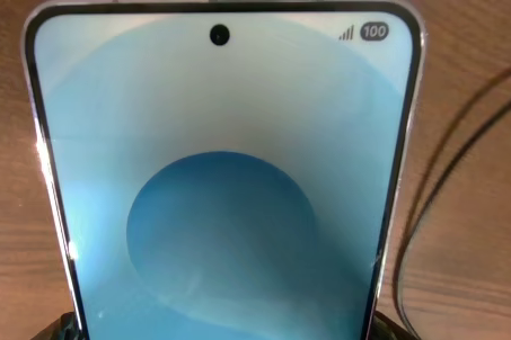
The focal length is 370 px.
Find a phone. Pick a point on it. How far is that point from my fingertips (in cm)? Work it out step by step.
Where the fingertips would meet: pixel (223, 332), depth ≈ 9.5 cm
Phone: pixel (222, 107), depth ≈ 7.1 cm
Forward = object depth - fingertip depth = 7.1 - 9.5 = -2.4 cm
Right of the fingertips ≈ 0.0 cm
Down from the fingertips ≈ -5.2 cm
Distance = sqrt(forward^2 + right^2 + down^2) = sqrt((-2.4)^2 + 0.0^2 + (-5.2)^2) = 5.7 cm
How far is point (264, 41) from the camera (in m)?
0.066
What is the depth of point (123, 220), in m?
0.079
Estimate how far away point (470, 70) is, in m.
0.217
